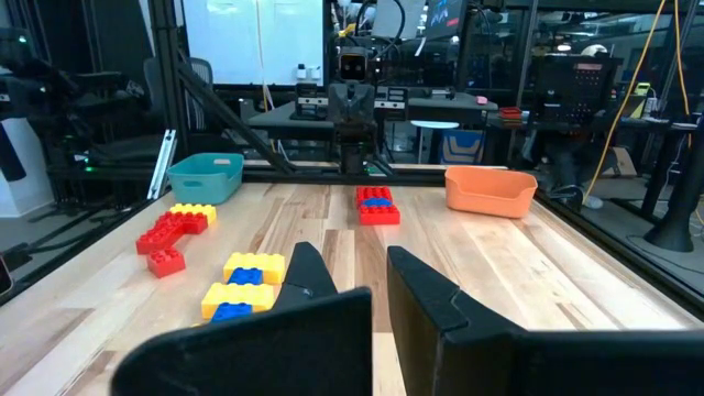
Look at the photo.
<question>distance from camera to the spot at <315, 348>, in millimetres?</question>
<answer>50 millimetres.</answer>
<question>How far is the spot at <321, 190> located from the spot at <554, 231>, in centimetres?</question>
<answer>43 centimetres.</answer>
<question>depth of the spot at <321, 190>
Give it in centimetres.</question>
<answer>73 centimetres.</answer>
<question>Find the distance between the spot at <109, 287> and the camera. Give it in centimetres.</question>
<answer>40 centimetres.</answer>
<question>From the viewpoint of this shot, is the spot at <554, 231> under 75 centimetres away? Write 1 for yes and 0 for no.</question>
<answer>1</answer>
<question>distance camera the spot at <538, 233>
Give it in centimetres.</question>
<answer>57 centimetres.</answer>
